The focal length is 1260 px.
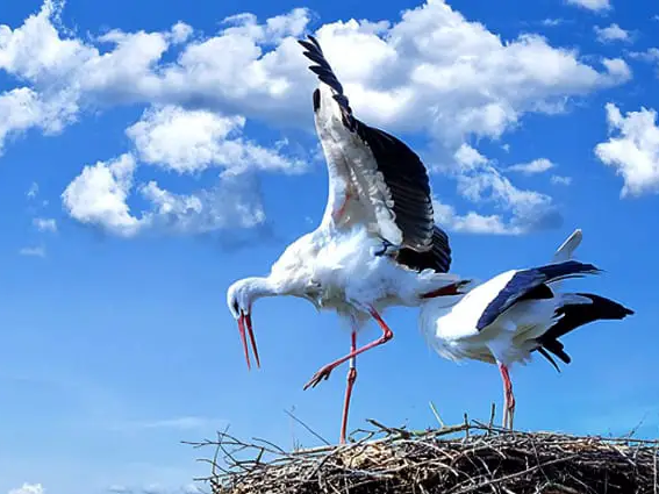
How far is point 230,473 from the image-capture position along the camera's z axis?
667 centimetres

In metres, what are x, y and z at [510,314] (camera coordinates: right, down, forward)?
(1.06, 0.39, 7.39)

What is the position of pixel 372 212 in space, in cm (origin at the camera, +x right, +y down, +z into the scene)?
(28, -23, 832)

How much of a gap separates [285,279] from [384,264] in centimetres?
74

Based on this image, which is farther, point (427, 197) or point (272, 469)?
point (427, 197)

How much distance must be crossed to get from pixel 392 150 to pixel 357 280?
0.97 metres

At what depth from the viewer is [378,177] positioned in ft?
26.5

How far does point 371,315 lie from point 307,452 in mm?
2284

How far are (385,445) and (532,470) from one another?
2.42 ft

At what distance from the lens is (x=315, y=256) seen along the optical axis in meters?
8.62

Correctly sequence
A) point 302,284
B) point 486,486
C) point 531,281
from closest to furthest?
point 486,486 < point 531,281 < point 302,284

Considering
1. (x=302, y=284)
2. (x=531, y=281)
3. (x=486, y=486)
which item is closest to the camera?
(x=486, y=486)

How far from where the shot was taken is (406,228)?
825 centimetres

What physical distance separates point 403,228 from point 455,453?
97.0 inches

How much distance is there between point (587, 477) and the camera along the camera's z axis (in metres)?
6.31

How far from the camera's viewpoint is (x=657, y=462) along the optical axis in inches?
256

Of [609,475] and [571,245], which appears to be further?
[571,245]

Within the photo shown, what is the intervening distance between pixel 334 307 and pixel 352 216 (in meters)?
0.72

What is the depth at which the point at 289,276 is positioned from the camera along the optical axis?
8.65 meters

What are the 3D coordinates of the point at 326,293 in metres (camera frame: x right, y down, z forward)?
(-0.02, 0.32, 8.63)

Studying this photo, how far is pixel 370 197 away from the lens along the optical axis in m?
8.24

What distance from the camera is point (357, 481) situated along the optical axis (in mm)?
6095

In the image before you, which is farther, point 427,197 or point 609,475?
point 427,197
